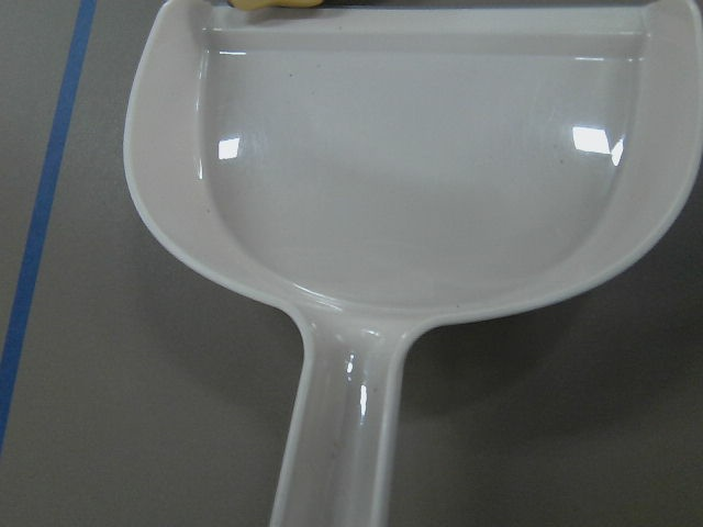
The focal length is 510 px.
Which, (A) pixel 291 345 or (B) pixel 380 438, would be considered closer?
(B) pixel 380 438

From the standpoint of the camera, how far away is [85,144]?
267 millimetres

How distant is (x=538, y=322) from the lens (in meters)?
0.213

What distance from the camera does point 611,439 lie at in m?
0.200

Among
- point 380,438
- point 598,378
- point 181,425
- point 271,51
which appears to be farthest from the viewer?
point 271,51

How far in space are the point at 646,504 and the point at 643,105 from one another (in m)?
0.165

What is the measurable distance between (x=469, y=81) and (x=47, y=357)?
23.9cm

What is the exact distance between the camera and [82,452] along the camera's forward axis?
230mm

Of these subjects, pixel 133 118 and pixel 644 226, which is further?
pixel 133 118

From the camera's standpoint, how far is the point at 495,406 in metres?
0.209

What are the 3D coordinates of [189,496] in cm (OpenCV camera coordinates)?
(-7.0, 9.9, 21.9)

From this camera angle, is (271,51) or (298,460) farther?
(271,51)

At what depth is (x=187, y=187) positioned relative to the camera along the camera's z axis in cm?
23.4

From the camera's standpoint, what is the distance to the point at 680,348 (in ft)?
0.668

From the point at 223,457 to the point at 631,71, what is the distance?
250mm

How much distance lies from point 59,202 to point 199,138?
0.081 m

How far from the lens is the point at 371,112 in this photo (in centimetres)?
24.5

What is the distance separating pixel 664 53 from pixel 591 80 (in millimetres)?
31

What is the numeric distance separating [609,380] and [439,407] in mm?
68

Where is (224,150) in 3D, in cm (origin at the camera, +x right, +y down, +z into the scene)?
(-6.3, -5.7, 25.1)

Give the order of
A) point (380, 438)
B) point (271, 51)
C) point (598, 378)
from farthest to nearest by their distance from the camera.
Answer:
1. point (271, 51)
2. point (598, 378)
3. point (380, 438)

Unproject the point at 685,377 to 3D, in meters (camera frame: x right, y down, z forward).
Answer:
(0.132, 0.044, 0.201)

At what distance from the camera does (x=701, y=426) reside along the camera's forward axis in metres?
0.196
